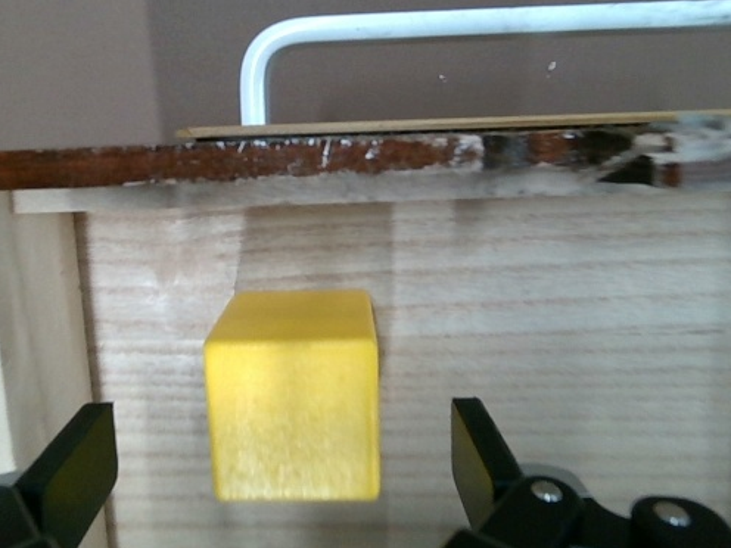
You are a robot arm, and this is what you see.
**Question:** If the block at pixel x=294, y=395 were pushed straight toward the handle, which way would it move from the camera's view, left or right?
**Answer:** right

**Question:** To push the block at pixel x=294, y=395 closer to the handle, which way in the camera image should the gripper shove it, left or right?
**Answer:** right

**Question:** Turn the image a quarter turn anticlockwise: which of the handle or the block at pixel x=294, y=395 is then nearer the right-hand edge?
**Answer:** the block

